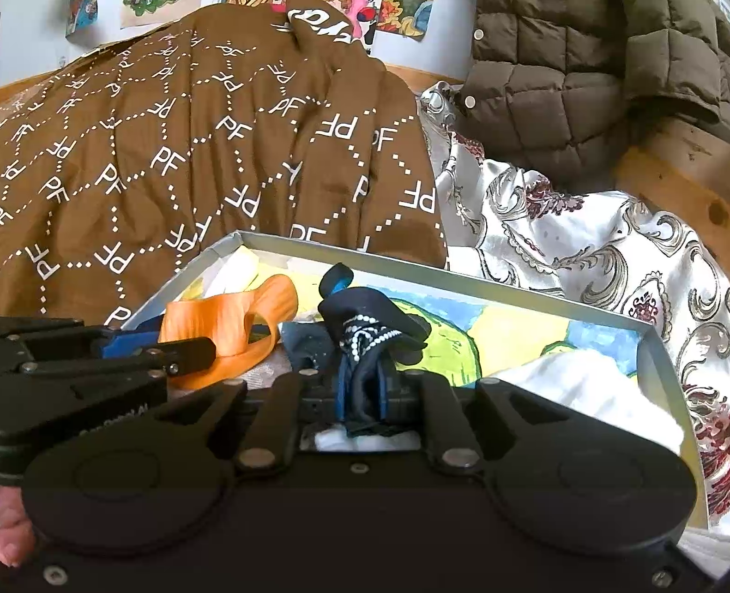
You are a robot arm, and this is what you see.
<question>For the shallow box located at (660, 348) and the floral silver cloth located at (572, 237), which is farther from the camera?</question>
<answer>The floral silver cloth is further away.</answer>
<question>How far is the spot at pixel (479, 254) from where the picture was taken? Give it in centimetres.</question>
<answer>That's 44.3 centimetres.</answer>
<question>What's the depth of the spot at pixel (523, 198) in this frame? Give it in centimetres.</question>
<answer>Its depth is about 50.5 centimetres.</answer>
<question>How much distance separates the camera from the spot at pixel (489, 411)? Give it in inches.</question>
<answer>3.1 inches, roughly.</answer>
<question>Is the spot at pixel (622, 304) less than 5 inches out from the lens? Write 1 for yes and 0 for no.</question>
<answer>0</answer>
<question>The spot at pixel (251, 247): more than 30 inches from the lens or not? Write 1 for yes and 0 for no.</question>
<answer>0</answer>
